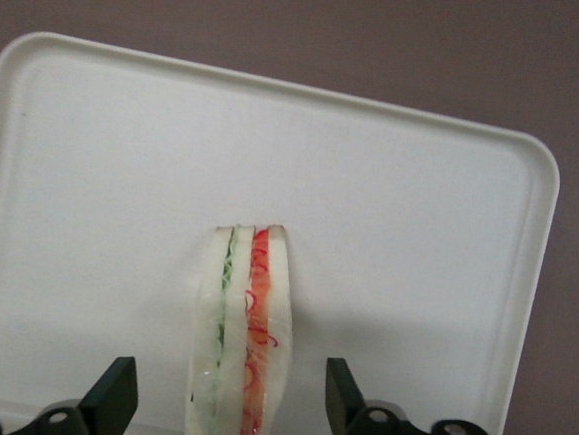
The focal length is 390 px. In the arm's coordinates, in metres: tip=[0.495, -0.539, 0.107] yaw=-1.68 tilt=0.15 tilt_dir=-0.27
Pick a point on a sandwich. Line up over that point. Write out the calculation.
Sandwich: pixel (240, 339)
Where the gripper would land: (237, 347)
Offset right in the picture ~ 0.003 m
Offset up in the picture ~ 0.003 m
Picture right, in the arm's axes = (cos(yaw), sin(yaw)) = (cos(-1.68), sin(-1.68)) = (-0.109, -0.994)
Picture up, in the arm's axes = (-sin(yaw), cos(yaw)) = (0.994, -0.109)
Move = offset right * picture right + offset up * picture up = 0.003 * (-0.109, -0.994) + 0.003 * (0.994, -0.109) = (0.003, -0.003) m
Target = tip + move = (0.495, -0.539) + (0.003, -0.003) = (0.498, -0.542) m
Length of the move = sqrt(0.003**2 + (-0.003)**2) = 0.004 m
Already lined up (within 0.02 m)? 0.004 < 0.02, so yes
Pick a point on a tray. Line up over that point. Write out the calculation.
Tray: pixel (91, 200)
Where the gripper would land: (237, 347)
Offset right in the picture ~ -0.099 m
Offset up in the picture ~ 0.082 m
Picture right, in the arm's axes = (cos(yaw), sin(yaw)) = (cos(-1.68), sin(-1.68)) = (-0.109, -0.994)
Picture up, in the arm's axes = (-sin(yaw), cos(yaw)) = (0.994, -0.109)
Move = offset right * picture right + offset up * picture up = -0.099 * (-0.109, -0.994) + 0.082 * (0.994, -0.109) = (0.092, 0.089) m
Target = tip + move = (0.495, -0.539) + (0.092, 0.089) = (0.587, -0.450) m
Length of the move = sqrt(0.092**2 + 0.089**2) = 0.128 m
Already lined up (within 0.02 m)? 0.128 >= 0.02, so no
